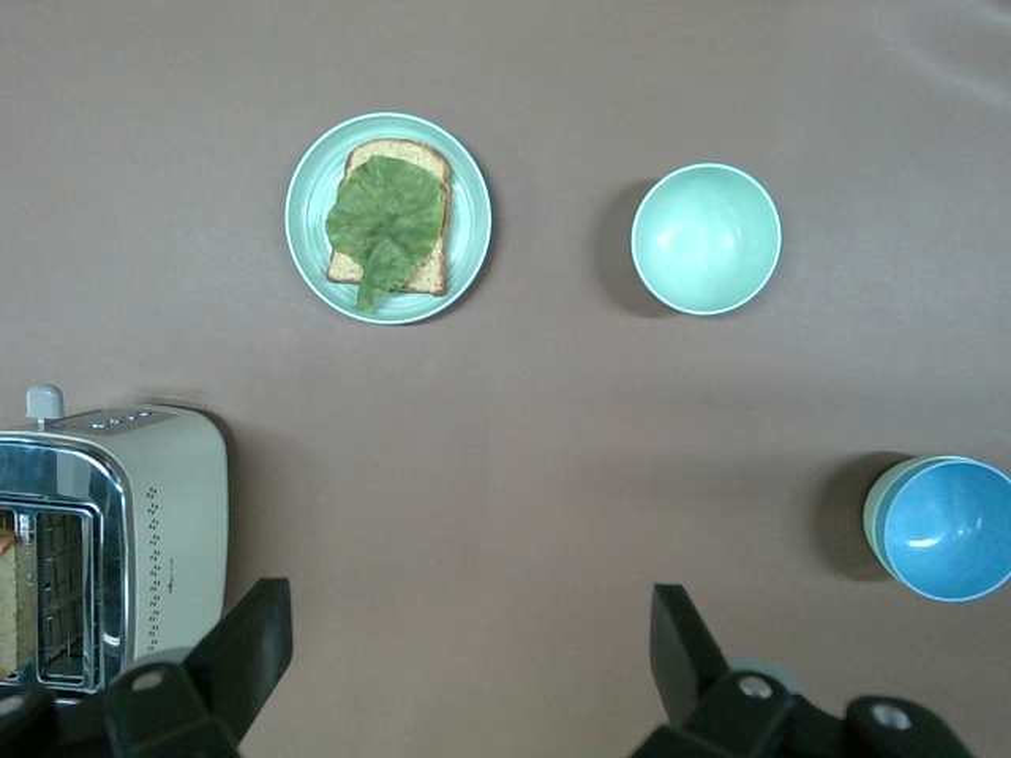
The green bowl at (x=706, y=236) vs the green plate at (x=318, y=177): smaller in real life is the green bowl.
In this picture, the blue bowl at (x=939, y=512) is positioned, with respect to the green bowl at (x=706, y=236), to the right.
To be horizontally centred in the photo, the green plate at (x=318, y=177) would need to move right.
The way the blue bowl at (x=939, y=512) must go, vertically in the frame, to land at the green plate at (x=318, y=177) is up.
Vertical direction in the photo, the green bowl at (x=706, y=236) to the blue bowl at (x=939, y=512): down.
